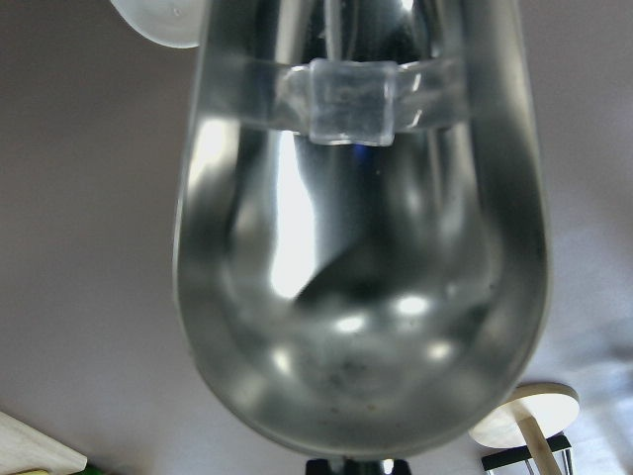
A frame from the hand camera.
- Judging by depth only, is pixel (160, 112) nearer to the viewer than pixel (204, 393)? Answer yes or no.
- yes
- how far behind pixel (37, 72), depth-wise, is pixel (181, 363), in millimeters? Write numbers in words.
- one hundred ninety-nine millimetres
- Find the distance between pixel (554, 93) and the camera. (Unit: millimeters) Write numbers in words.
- three hundred twenty-five millimetres
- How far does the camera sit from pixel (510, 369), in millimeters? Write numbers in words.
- one hundred eighty-seven millimetres
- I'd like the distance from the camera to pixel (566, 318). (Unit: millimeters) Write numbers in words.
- four hundred ninety-seven millimetres
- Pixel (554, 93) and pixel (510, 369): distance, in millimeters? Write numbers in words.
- two hundred twenty-seven millimetres
